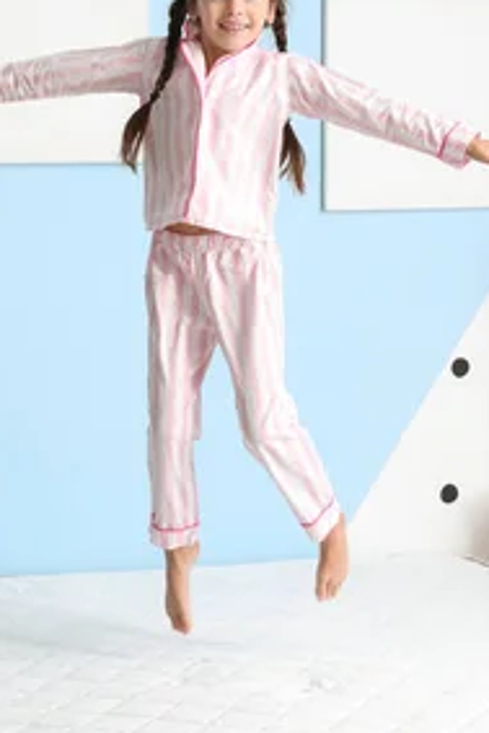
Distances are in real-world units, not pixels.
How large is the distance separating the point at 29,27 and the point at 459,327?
1.16m

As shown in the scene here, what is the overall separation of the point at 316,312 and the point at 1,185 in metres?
0.74

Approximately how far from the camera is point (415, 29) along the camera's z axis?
4813mm

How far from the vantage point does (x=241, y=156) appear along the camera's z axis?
3629 millimetres

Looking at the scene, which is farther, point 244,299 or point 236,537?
point 236,537

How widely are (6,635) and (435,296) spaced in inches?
53.6

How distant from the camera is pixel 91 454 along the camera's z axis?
468 centimetres

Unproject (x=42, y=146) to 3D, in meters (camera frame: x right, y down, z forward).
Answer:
(-0.41, -0.44, 4.56)

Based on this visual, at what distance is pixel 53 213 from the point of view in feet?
15.1

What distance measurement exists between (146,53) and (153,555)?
4.72ft

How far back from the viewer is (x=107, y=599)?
4372 millimetres

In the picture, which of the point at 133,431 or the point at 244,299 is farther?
the point at 133,431

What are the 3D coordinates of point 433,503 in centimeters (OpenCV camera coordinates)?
(41, 30, 498)

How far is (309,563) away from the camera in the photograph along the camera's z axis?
4780 mm

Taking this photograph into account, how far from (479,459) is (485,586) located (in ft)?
1.69

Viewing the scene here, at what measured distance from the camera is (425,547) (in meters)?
5.00

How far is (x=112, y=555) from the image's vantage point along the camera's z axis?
15.5ft

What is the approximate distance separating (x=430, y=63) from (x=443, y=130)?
4.29 feet

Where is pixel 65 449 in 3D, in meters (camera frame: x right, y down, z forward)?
(-0.37, 0.17, 4.67)

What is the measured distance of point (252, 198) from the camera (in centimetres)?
365
